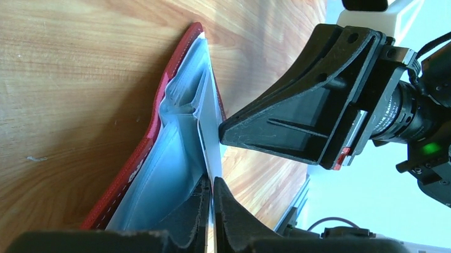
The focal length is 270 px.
[request] In the direction the gripper is pointing, how far off is the open card holder at 153,132? No need to be exact.
[reply] About 1 cm
[request] Which way, and how far, should the hand shift sideways to be centered on the open card holder at 153,132? No need to be exact.
[reply] Left 3 cm
